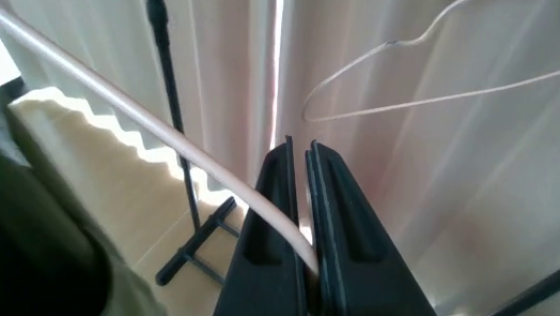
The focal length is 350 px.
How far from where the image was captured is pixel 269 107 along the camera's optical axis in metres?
0.86

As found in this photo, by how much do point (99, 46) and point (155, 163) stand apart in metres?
0.50

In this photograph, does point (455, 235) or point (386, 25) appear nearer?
point (386, 25)

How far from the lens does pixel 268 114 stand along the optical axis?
0.87 m

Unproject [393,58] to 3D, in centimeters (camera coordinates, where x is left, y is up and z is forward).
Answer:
(-20.3, 17.7, 63.0)

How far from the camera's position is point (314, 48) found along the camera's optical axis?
0.67m

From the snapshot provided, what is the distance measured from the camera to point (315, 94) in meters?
0.76

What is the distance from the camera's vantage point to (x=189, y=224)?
1209mm

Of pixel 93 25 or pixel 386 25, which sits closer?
pixel 386 25

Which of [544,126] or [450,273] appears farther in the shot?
[450,273]

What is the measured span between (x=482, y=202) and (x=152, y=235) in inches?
38.89

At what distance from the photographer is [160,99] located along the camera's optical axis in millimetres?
1080

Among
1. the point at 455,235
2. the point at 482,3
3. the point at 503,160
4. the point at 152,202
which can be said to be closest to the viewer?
the point at 482,3

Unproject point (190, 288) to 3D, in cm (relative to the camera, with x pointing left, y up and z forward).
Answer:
(27.9, -40.9, 107.2)

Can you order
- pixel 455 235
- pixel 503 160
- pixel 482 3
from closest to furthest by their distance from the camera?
pixel 482 3
pixel 503 160
pixel 455 235

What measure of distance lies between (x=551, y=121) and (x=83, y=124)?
1.57 metres

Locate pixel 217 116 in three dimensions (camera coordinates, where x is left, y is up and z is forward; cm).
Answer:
(17.3, 11.4, 96.9)

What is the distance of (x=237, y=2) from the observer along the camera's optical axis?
0.67m

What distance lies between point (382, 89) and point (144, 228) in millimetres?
915

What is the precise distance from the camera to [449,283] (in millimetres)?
1043

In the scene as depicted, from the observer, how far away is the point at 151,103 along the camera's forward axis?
111.1 centimetres

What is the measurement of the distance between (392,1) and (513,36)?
0.621ft

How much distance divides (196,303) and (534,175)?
932 millimetres
